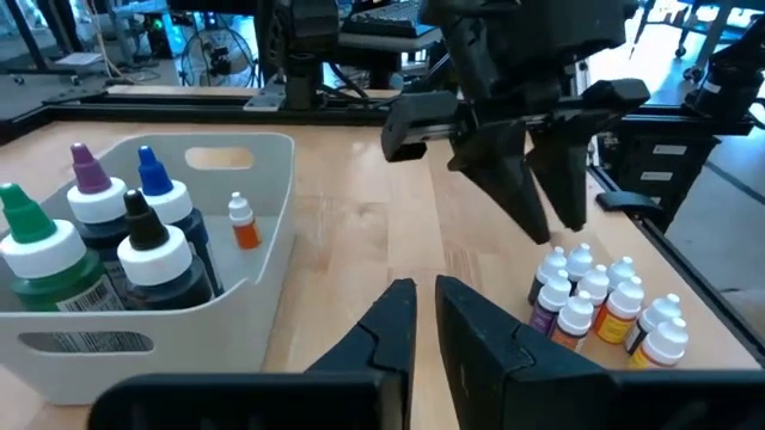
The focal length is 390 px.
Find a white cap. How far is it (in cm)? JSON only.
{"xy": [152, 266], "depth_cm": 16.7}
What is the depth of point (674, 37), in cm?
379.5
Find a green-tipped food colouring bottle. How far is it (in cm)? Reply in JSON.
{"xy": [62, 284], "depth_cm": 17.8}
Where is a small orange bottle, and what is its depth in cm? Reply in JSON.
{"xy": [240, 210], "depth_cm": 30.2}
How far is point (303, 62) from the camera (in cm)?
52.1
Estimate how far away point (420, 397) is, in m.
0.217
